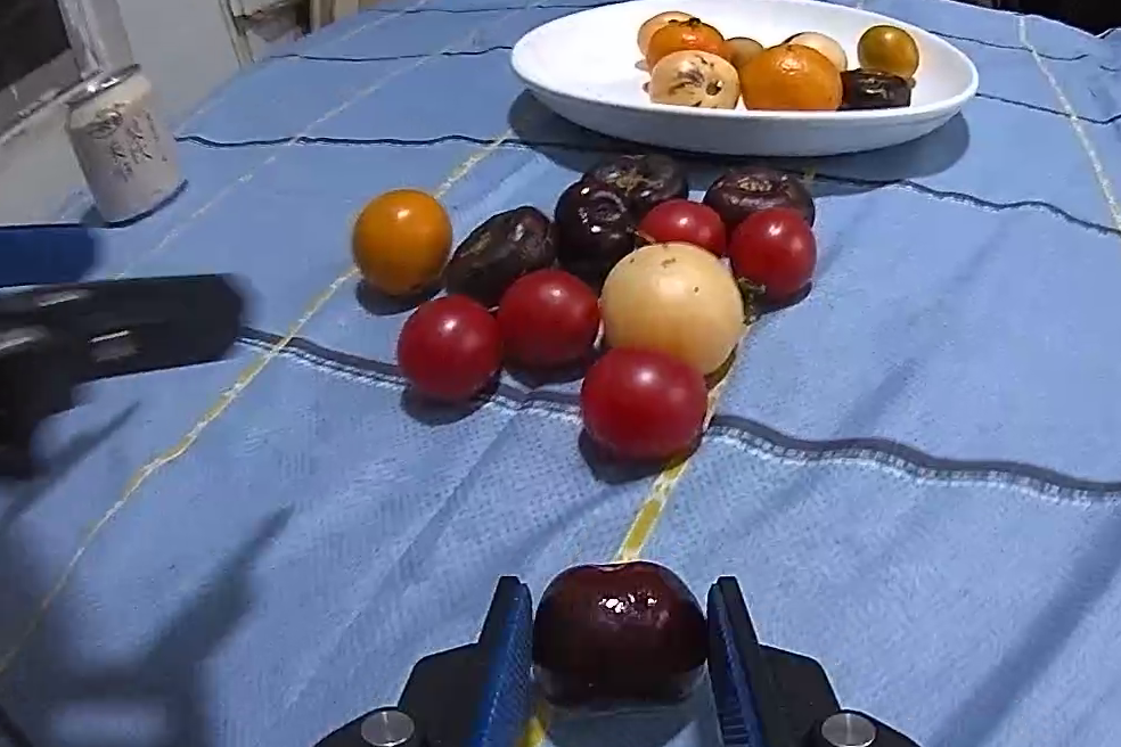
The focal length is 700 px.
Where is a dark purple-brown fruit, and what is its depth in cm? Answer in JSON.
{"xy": [619, 633], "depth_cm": 11.3}
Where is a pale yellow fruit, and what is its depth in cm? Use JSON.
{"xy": [688, 79], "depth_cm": 28.0}
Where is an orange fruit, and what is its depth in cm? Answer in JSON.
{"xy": [790, 79], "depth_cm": 27.8}
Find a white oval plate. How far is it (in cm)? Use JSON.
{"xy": [581, 63], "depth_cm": 37.9}
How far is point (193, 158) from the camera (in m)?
0.400
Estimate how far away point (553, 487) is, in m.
0.177
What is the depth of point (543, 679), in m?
0.118
